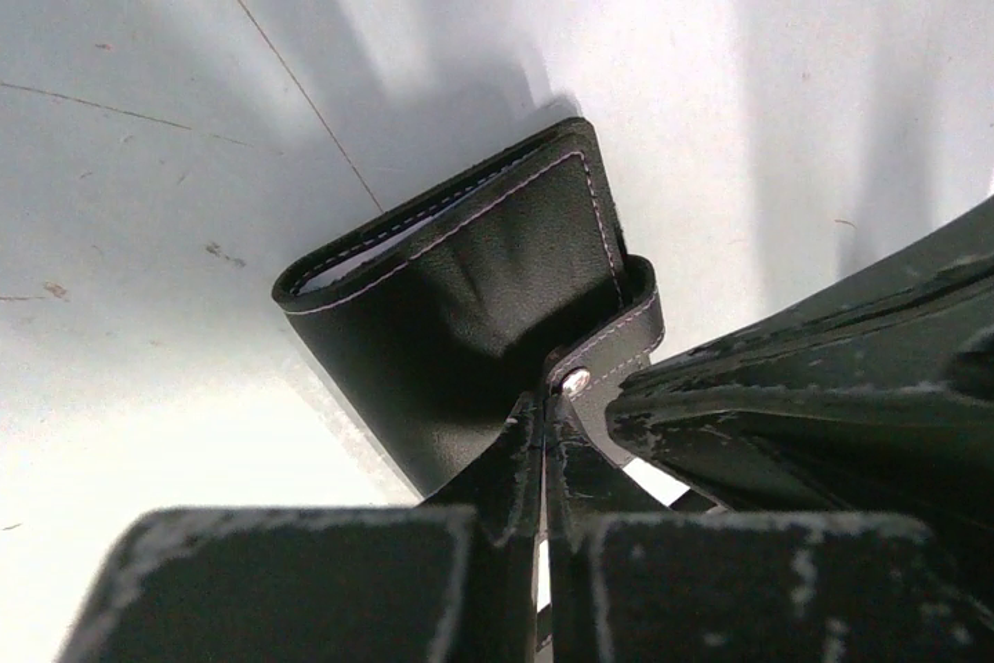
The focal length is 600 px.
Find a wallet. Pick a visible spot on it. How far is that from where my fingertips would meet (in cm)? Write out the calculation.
Where the fingertips would meet: pixel (545, 408), depth ~ 14.9 cm
Wallet: pixel (476, 303), depth ~ 12.9 cm
Ahead = object depth - fingertip depth = 12.9 - 14.9 = -2.0 cm
Right of the fingertips ~ -1.5 cm
Down from the fingertips ~ -2.5 cm
Total distance = sqrt(ahead**2 + right**2 + down**2) = sqrt((-2.0)**2 + (-1.5)**2 + (-2.5)**2) = 3.5 cm
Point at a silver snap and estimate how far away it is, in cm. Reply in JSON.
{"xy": [575, 383], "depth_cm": 14.9}
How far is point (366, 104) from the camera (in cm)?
11.4
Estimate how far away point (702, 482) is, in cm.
11.6
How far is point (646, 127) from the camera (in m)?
0.15
